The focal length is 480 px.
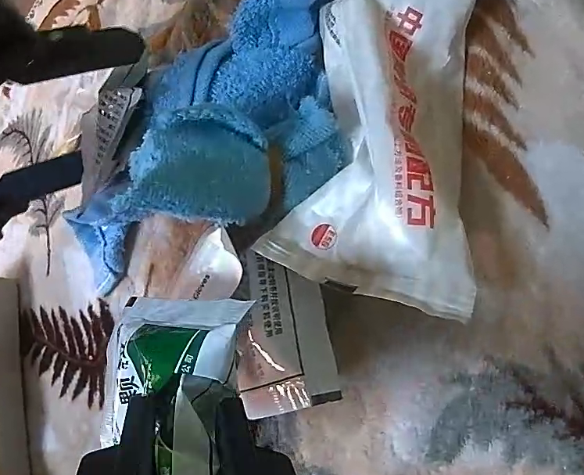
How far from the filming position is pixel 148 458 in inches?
3.46

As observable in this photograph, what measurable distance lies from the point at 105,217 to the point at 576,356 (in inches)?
8.77

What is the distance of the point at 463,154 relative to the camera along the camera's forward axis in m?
0.16

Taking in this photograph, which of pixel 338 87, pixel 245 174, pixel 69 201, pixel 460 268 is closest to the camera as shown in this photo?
pixel 460 268

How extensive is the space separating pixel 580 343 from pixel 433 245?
5.5 cm

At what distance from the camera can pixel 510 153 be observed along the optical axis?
0.490 ft

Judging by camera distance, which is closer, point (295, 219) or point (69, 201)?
point (295, 219)

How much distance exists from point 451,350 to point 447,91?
0.284 feet

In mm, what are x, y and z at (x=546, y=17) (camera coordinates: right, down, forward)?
(91, -76, 137)

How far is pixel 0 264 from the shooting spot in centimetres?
37.0

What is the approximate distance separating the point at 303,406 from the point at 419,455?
0.142 feet

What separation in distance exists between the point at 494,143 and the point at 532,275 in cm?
4.5

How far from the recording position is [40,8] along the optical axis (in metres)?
0.43

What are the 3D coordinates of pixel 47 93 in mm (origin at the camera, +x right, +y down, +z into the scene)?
(-205, -133, 370)

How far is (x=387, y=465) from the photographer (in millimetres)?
148

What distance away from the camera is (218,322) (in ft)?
0.41

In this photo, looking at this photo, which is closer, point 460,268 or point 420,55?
point 460,268

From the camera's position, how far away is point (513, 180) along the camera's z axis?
14.8cm

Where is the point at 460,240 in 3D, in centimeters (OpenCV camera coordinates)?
(4.8, 0.0, 13.0)

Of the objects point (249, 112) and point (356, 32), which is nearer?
point (356, 32)

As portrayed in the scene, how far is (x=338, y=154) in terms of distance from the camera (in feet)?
0.55

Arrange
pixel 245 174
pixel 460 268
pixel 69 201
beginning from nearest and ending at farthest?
pixel 460 268
pixel 245 174
pixel 69 201

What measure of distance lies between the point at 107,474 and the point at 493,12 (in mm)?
188
